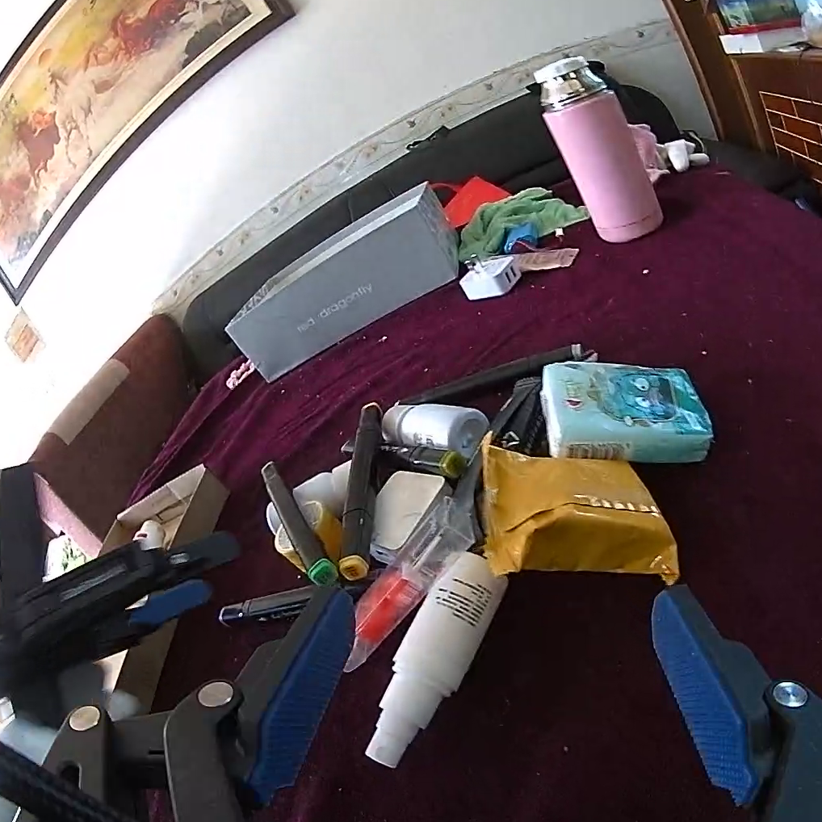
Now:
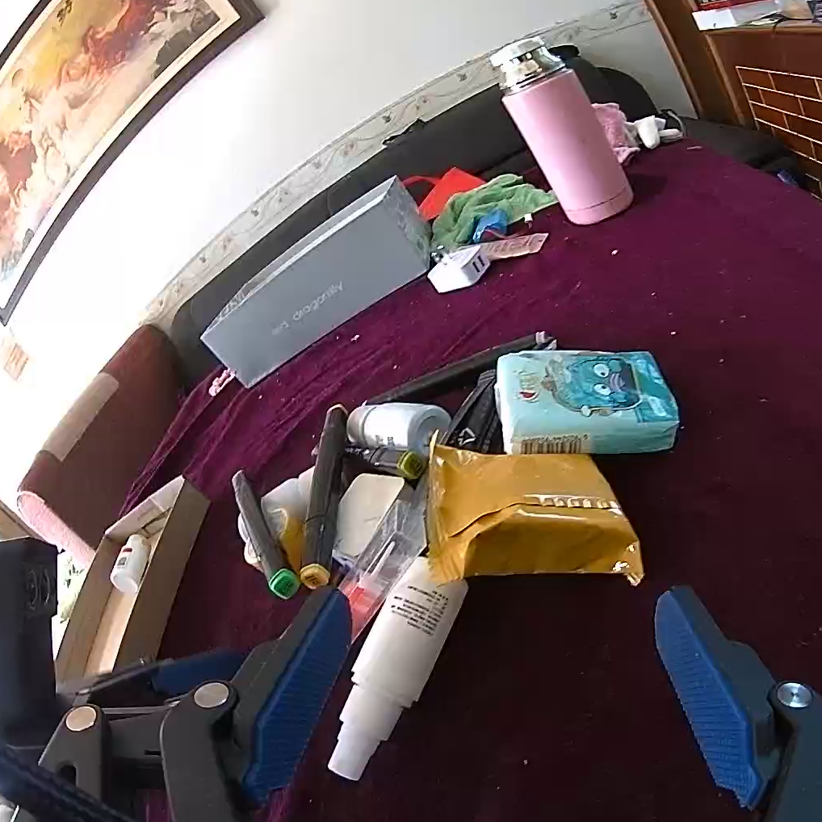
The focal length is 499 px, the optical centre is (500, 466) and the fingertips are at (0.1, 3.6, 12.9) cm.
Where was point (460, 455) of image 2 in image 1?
[509, 456]
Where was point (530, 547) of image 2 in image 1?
[577, 545]
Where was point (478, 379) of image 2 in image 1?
[515, 386]
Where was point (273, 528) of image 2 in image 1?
[308, 519]
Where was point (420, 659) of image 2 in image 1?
[463, 649]
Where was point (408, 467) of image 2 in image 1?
[450, 466]
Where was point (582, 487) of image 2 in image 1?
[625, 491]
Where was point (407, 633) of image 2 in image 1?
[452, 623]
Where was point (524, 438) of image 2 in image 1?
[571, 444]
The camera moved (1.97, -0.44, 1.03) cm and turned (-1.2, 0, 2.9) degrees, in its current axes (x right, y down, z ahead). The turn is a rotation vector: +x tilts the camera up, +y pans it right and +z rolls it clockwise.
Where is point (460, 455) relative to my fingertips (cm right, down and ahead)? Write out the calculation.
Match in image 1: (509, 456)
Lens distortion: small
With the camera's turn undone = (509, 456) rotated by (1.2, 0, -2.9) degrees = (508, 445)
Shift in x = 508 − 460 = 48 px
Pixels from centre = 508 − 500 = 8 px
Depth = (focal length × move right − pixels from centre × move ahead) / shift = (499 × 1.97 − 8 × 1.03) / 48 = (983.03 − 8.24) / 48 = 974.79 / 48 = 20.3 cm
Right of the camera = (x − centre x) × depth / focal length = (460 − 500) × 20.3 / 499 = -1.6 cm
Down from the camera = (y − centre y) × depth / focal length = (455 − 466) × 20.3 / 499 = -0.4 cm
Offset = (right, down, depth) − fingertips = (-1.6, -0.4, 20.3) − (0.1, 3.6, 12.9) = (-1.7, -4.0, 7.4) cm
Would closing now pinch that exact spot? no
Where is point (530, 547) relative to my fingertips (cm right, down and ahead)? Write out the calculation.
Match in image 1: (577, 545)
Lens distortion: small
With the camera's turn undone = (577, 545) rotated by (1.2, 0, -2.9) degrees = (580, 530)
Shift in x = 580 − 530 = 50 px
Pixels from centre = 580 − 500 = 80 px
Depth = (focal length × move right − pixels from centre × move ahead) / shift = (499 × 1.97 − 80 × 1.03) / 50 = (983.03 − 82.4) / 50 = 900.63 / 50 = 18.0 cm
Right of the camera = (x − centre x) × depth / focal length = (530 − 500) × 18.0 / 499 = 1.1 cm
Down from the camera = (y − centre y) × depth / focal length = (547 − 466) × 18.0 / 499 = 2.9 cm
Offset = (right, down, depth) − fingertips = (1.1, 2.9, 18.0) − (0.1, 3.6, 12.9) = (1.0, -0.7, 5.1) cm
Would closing now pinch that exact spot? no
